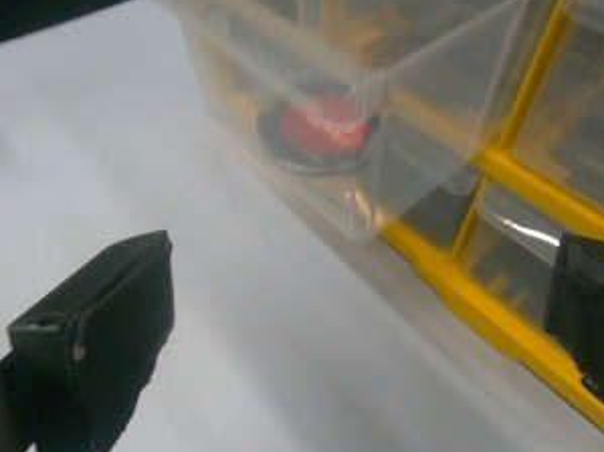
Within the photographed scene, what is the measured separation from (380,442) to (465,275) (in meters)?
0.110

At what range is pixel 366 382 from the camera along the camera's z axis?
25.7cm

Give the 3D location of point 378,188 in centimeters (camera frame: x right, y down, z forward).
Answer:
(2.7, -1.3, 15.5)

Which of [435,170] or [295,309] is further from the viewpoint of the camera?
[295,309]

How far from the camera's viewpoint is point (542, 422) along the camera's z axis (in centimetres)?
23.9

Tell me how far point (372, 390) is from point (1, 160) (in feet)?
1.192

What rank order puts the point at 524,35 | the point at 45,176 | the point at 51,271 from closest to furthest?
the point at 524,35 → the point at 51,271 → the point at 45,176

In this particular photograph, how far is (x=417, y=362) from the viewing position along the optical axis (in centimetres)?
26.3

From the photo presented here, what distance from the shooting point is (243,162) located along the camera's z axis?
0.376 m

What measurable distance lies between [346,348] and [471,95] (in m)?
0.171

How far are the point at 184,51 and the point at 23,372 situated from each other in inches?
19.12

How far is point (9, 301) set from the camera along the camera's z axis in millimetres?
298

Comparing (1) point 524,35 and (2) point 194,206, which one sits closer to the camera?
(1) point 524,35

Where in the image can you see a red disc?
(322,130)

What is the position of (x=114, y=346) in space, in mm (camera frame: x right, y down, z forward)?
(-29, 19, 69)

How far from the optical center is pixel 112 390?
6.9cm

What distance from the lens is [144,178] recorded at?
1.206ft

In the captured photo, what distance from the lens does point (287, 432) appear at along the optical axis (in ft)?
0.791

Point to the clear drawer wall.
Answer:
(372, 99)
